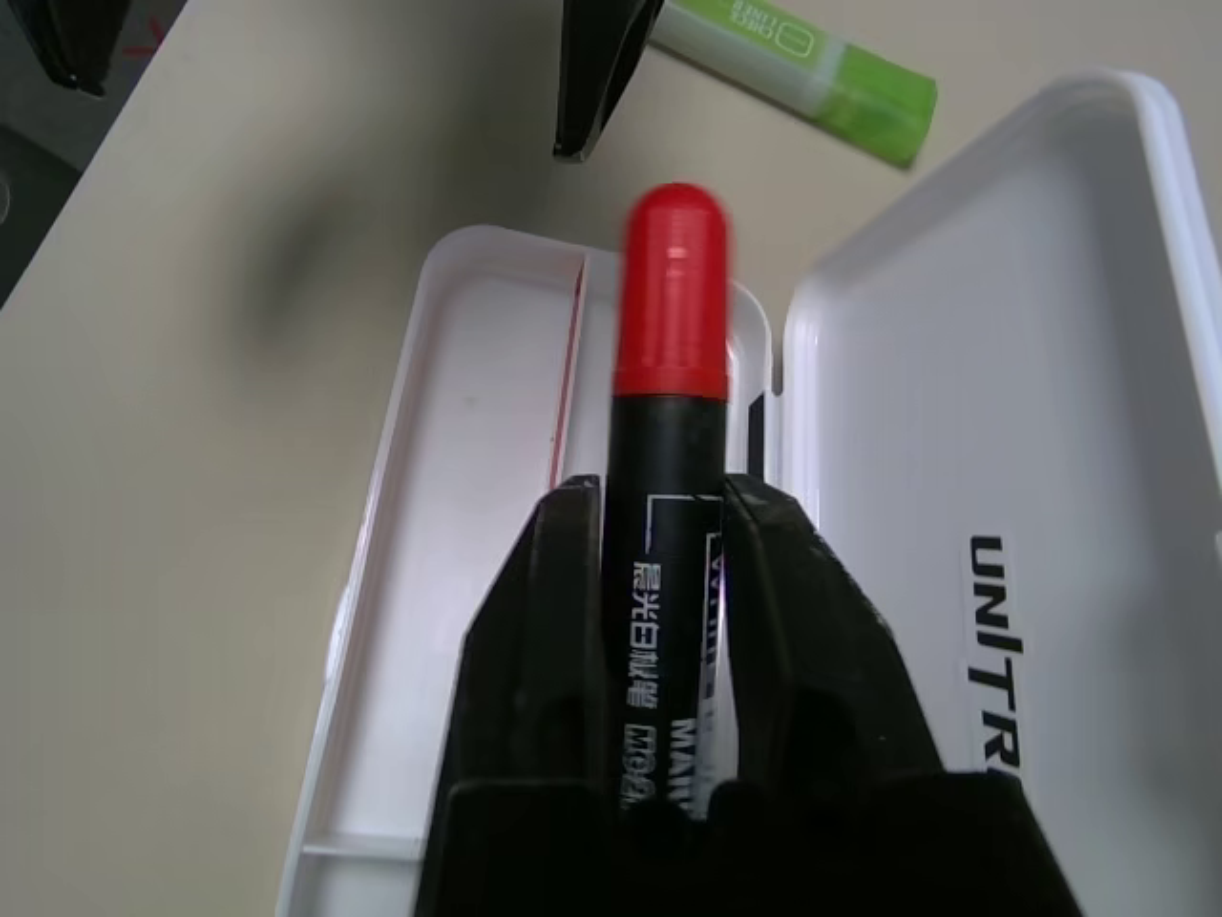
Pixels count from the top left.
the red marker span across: 0.7 inches.
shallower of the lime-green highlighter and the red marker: The red marker.
